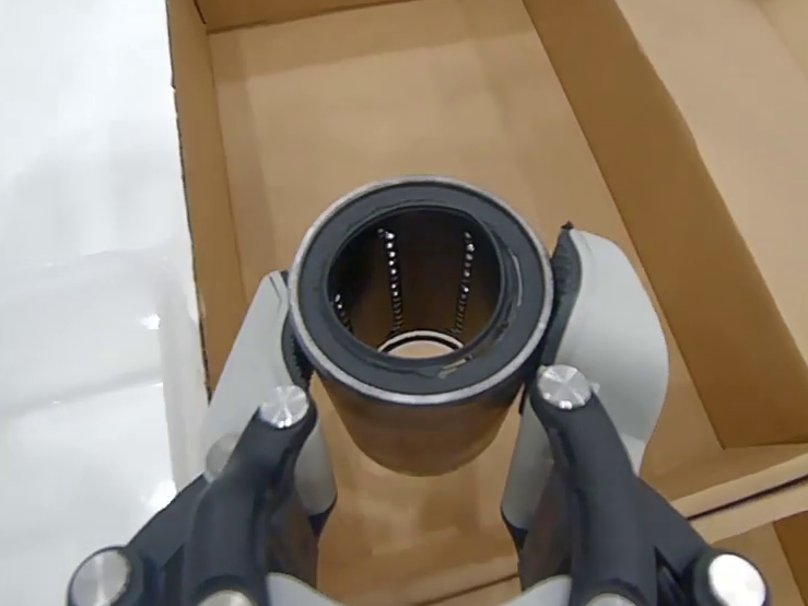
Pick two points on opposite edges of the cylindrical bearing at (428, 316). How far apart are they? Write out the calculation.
True size ≈ 5.2 cm
Endpoints: (320, 377), (547, 251)
Apparent size = sqrt((547 - 320)^2 + (377 - 251)^2) = 260 px
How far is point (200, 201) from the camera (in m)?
0.219
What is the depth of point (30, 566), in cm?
21.0
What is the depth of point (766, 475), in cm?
17.2
